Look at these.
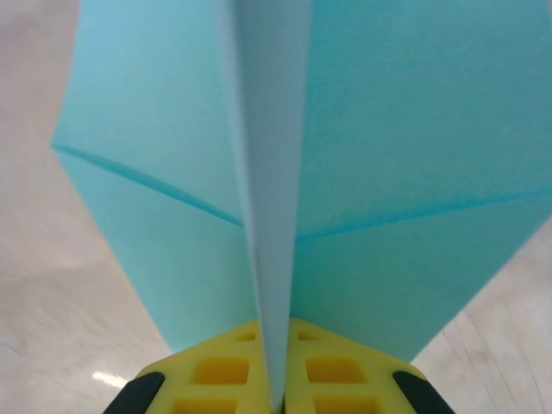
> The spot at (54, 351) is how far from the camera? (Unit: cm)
16.6 cm.
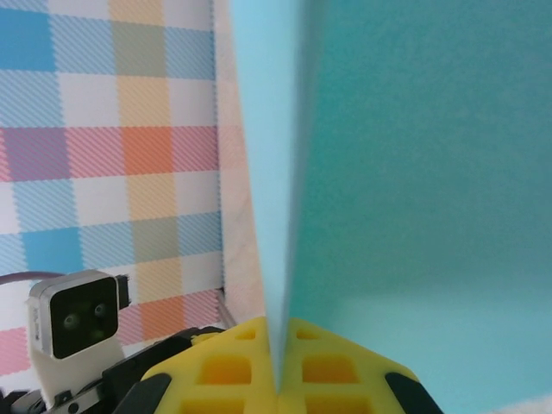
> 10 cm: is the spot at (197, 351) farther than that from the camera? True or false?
False.
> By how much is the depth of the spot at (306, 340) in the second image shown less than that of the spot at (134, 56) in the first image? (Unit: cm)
5.9 cm.
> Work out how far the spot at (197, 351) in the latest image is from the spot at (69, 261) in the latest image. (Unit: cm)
63.4 cm.
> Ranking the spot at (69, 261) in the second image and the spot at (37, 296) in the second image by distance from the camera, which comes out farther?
The spot at (69, 261) in the second image.
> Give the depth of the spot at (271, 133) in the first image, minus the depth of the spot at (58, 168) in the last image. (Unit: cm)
-44.7 cm.
